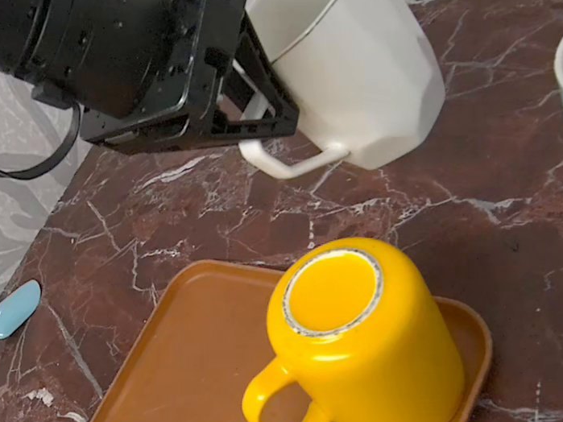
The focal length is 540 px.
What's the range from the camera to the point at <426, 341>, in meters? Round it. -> About 0.30 m from the camera.
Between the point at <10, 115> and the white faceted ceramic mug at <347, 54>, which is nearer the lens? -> That would be the white faceted ceramic mug at <347, 54>.
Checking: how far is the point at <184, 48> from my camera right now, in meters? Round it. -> It's roughly 0.24 m from the lens.
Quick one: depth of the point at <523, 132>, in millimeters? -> Around 450 mm.
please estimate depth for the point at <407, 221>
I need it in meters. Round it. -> That's 0.44 m.
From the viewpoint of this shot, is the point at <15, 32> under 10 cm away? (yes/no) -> No.
